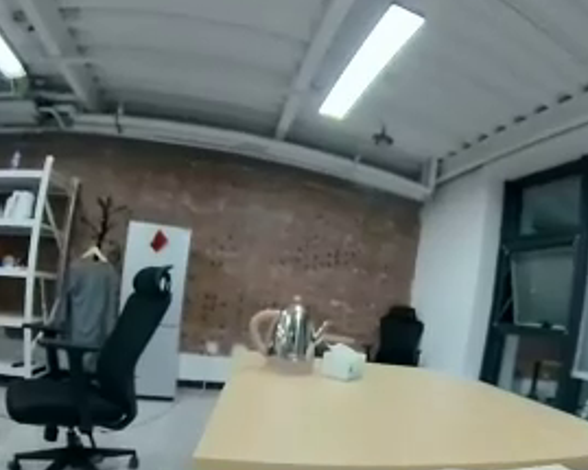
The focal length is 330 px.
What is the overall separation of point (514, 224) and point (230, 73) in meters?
2.952

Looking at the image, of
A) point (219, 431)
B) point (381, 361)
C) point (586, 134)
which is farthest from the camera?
point (381, 361)

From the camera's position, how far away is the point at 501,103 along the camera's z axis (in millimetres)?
2523

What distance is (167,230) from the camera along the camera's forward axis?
9.212ft

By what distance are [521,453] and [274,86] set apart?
3.178 m

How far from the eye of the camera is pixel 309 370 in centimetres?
95.7

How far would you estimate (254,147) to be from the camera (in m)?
3.433

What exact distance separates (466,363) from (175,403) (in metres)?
2.716

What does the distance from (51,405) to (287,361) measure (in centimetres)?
99.8

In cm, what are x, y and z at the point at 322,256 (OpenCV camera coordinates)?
(31.1, 23.2, 370.5)

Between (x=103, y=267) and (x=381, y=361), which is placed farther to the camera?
(x=381, y=361)

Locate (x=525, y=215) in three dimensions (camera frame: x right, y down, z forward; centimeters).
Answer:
(226.1, -33.0, 294.0)

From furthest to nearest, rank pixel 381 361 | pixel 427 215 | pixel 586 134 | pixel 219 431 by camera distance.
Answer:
pixel 427 215, pixel 381 361, pixel 586 134, pixel 219 431

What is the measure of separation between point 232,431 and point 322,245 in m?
3.333

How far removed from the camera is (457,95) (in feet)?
8.563

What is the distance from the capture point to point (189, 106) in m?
3.495

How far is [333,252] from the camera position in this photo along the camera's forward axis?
3.745 m

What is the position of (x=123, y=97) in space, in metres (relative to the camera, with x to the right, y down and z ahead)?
(-1.712, -1.468, 3.370)

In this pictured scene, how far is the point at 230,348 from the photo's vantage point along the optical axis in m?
3.296

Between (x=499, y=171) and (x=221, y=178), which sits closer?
(x=499, y=171)

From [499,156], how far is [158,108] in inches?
132.71

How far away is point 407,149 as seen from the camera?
3.683 metres

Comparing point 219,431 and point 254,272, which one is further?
point 254,272
